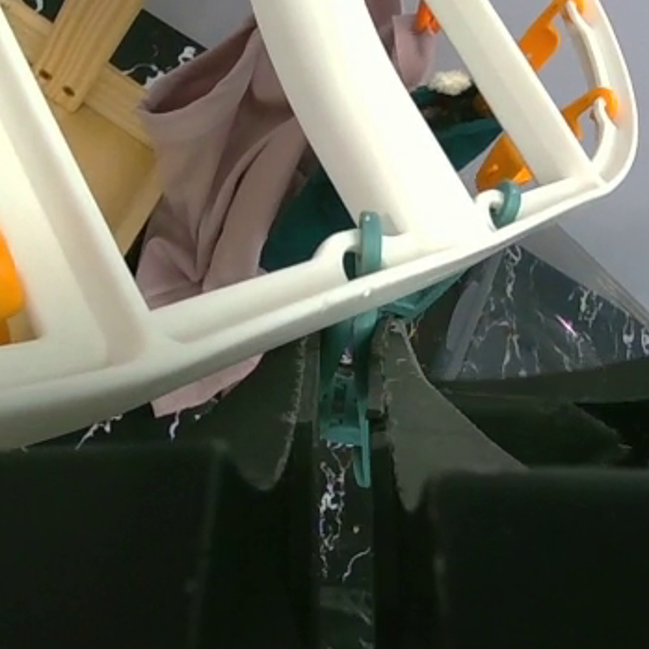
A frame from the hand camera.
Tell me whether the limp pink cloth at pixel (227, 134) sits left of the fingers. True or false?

True.

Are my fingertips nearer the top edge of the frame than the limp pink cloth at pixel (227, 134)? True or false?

False.

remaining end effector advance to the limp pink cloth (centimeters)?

29.2 cm.

